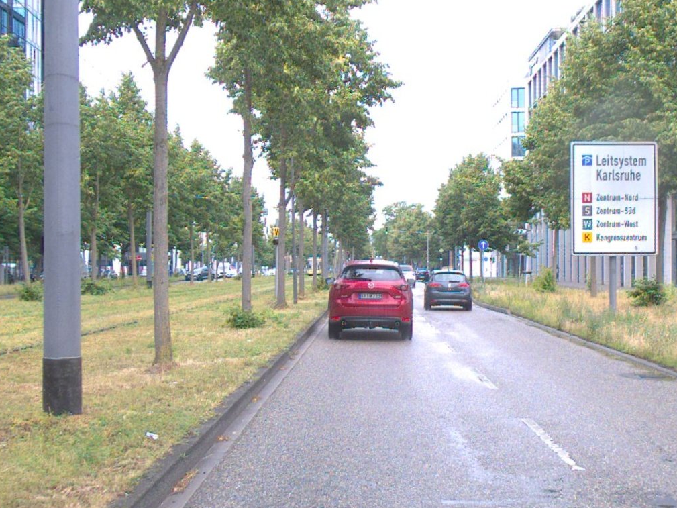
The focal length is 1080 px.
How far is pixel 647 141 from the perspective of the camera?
3156cm

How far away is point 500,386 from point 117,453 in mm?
7529

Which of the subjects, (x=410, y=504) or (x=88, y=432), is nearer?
(x=410, y=504)

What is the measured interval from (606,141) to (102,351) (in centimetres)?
1665

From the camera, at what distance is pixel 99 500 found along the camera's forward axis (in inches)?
252

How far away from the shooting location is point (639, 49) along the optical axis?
33341 mm

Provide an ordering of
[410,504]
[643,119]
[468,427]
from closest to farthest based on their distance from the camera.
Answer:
[410,504]
[468,427]
[643,119]

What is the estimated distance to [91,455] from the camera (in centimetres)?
770

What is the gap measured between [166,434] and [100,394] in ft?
10.6

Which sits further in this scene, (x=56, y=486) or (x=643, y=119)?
(x=643, y=119)

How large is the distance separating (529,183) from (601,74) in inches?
719

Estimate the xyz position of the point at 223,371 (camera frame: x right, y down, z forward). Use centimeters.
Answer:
(-146, 142, 1383)

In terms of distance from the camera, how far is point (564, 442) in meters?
9.71

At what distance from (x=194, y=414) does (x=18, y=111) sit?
120ft

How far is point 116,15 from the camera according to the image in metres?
12.9

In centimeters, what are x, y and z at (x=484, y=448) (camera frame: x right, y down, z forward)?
(126, 159, 923)

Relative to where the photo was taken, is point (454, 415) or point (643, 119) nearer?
point (454, 415)

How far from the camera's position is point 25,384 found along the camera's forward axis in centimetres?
1376

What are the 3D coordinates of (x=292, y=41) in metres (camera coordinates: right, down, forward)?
(-1.11, -4.85, 26.13)

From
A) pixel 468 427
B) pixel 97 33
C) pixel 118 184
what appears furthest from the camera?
pixel 118 184

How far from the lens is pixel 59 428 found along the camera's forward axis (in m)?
9.24

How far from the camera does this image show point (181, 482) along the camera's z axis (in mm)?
7642

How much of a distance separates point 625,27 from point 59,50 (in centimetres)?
2660
